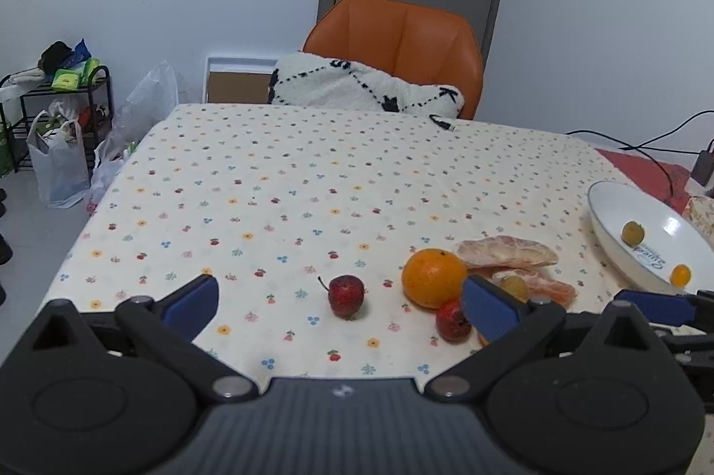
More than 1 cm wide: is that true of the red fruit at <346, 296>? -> Yes
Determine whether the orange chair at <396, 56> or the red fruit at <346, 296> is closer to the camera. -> The red fruit
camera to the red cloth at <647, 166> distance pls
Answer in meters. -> 0.601 m
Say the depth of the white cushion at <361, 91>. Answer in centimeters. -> 88.3 cm
